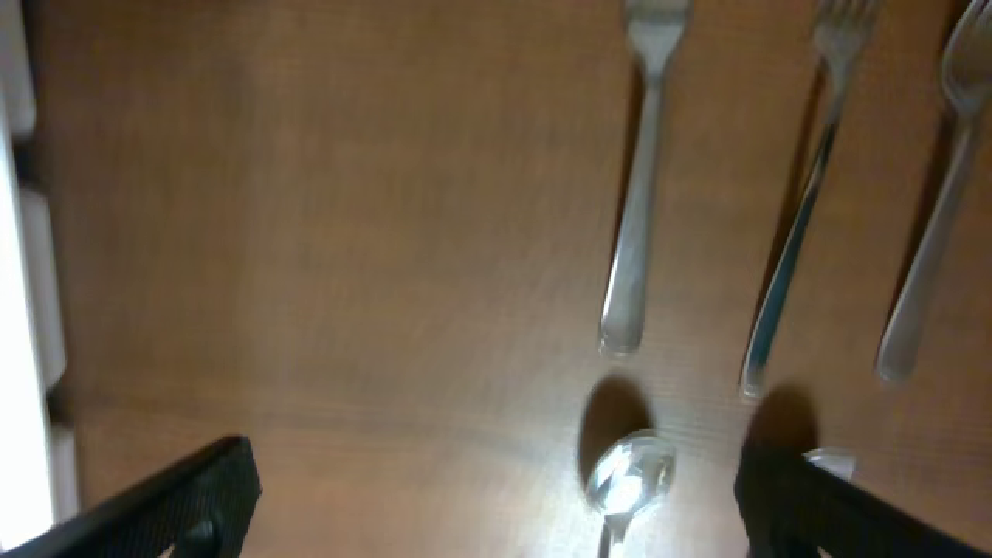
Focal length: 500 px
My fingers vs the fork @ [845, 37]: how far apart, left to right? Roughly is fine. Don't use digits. one hundred forty-four millimetres to the right
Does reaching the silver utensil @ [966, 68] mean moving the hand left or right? right
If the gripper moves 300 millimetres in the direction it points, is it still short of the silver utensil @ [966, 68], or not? no
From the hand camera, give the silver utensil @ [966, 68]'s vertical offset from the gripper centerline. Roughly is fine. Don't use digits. sixty-four millimetres up
